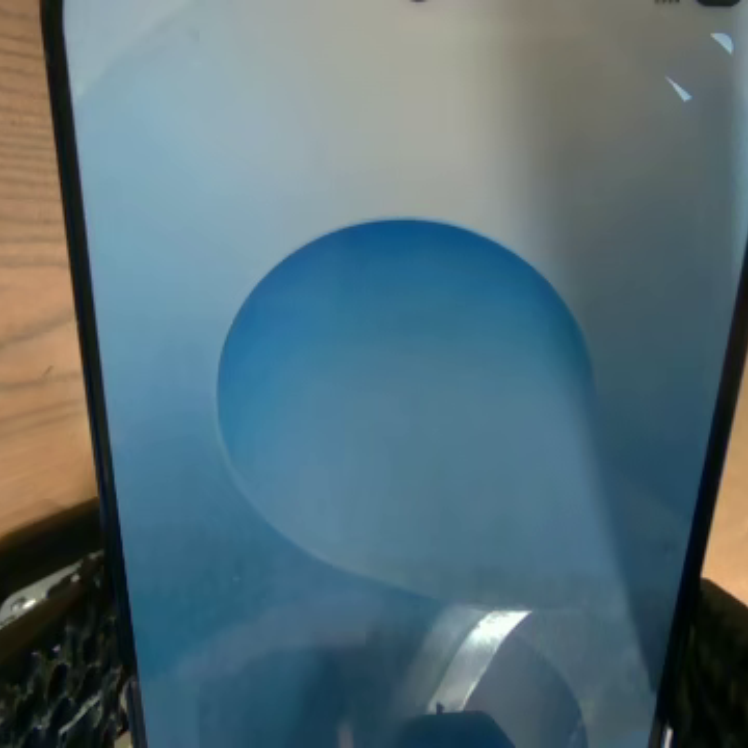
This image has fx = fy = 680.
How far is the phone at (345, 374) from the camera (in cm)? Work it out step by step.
Physical span: about 7.5 cm
Endpoints: (86, 374), (738, 374)
Span in the image = 738 - 86 = 652 px
Depth = focal length * physical span / span in the image = 680 * 7.5 / 652 = 7.8 cm
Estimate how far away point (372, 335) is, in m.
0.08
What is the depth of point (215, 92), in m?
0.07
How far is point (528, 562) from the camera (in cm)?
8.4
